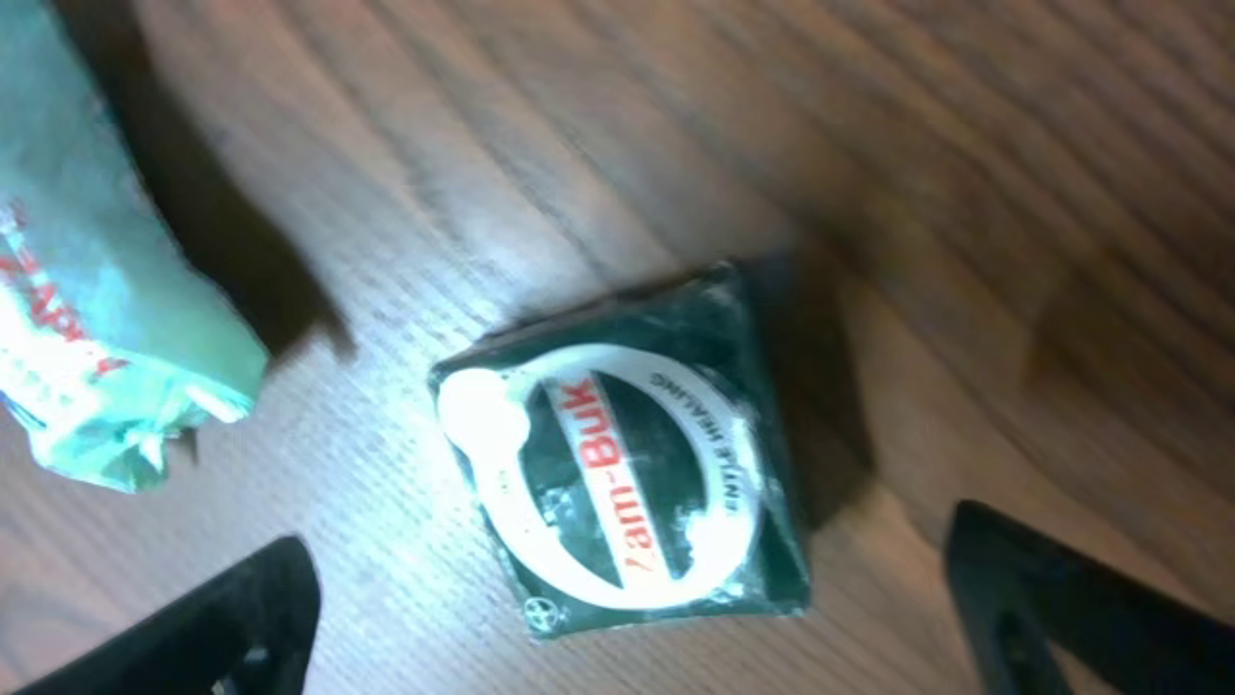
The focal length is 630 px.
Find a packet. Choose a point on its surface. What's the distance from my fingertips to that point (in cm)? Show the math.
Where the fingertips would meet: at (610, 575), depth ≈ 9.5 cm
Packet: at (606, 414), depth ≈ 11.5 cm
Forward = object depth - fingertip depth = 11.5 - 9.5 = 2.0 cm
Right of the fingertips ≈ -0.1 cm
Down from the fingertips ≈ -2.2 cm
Total distance = √(forward² + right² + down²) = √(2.0² + (-0.1)² + (-2.2)²) = 3.0 cm
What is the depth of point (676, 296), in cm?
11.2
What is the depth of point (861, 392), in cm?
12.8
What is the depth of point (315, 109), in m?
0.14
